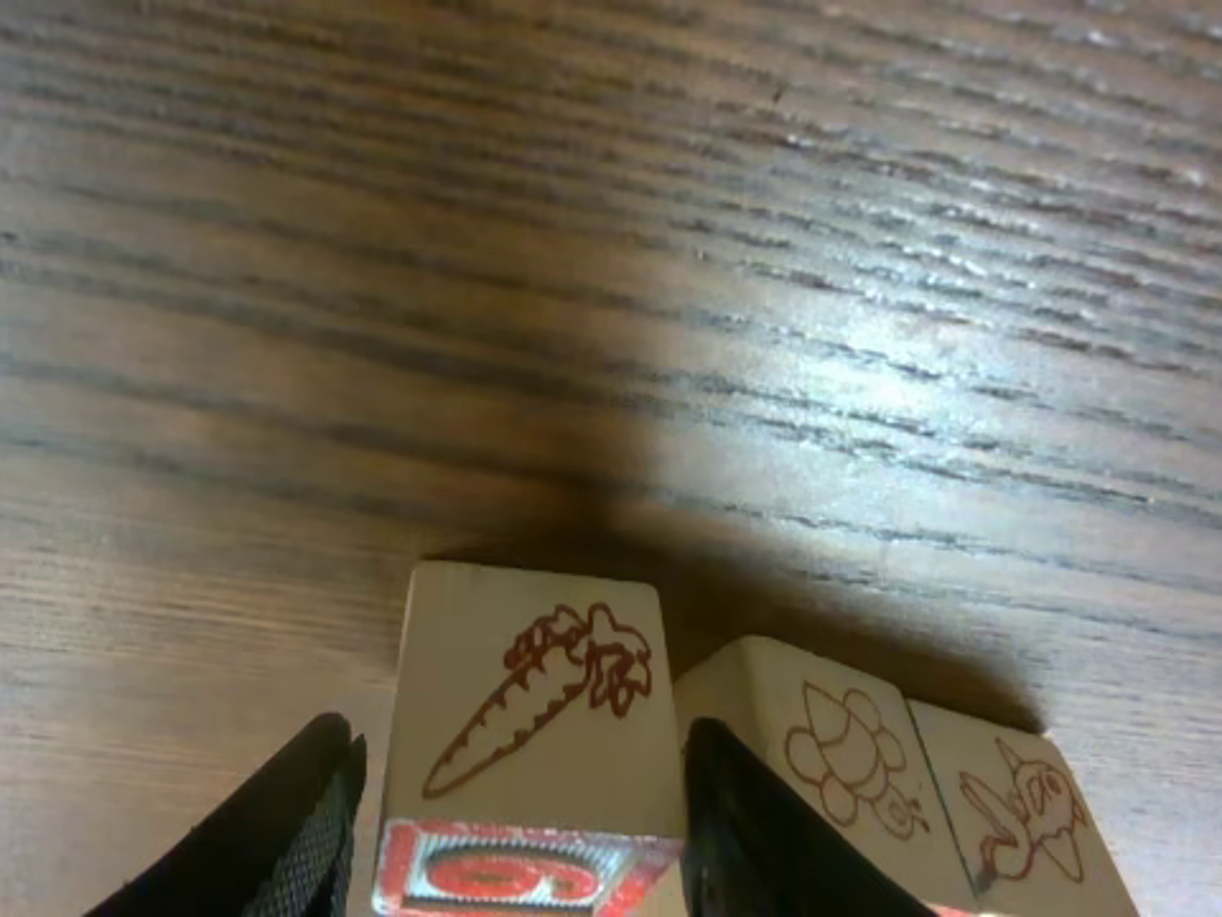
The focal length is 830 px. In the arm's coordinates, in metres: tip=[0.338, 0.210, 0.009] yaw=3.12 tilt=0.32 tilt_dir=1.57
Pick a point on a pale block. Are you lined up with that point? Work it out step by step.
Pale block: pixel (535, 801)
Spot straight below the gripper: (512, 758)
Error right in the picture ≈ 0.003 m
Error up in the picture ≈ 0.011 m, after correcting for the viewing angle (in raw pixels, the point is below the landing spot)
Picture right, in the arm's axes = (cos(yaw), sin(yaw)) = (cos(3.12), sin(3.12)) = (-1.000, 0.022)
Picture up, in the arm's axes = (-sin(yaw), cos(yaw)) = (-0.022, -1.000)
Move = error right · picture right + error up · picture up = 0.003 · (-1.000, 0.022) + 0.011 · (-0.022, -1.000) = (-0.003, -0.011) m
Target = tip + move = (0.338, 0.210) + (-0.003, -0.011) = (0.335, 0.199) m
Length of the move = √((-0.003)² + (-0.011)²) = 0.011 m
Lined up (within 0.02 m)? 0.011 < 0.02, so yes
